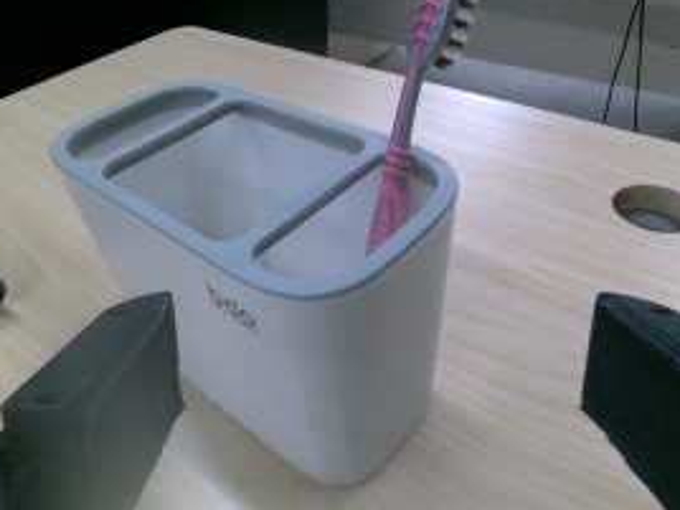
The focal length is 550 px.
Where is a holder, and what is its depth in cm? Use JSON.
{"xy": [305, 353], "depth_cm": 15.6}
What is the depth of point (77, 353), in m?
0.076
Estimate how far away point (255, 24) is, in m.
1.402
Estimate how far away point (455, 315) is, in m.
0.283
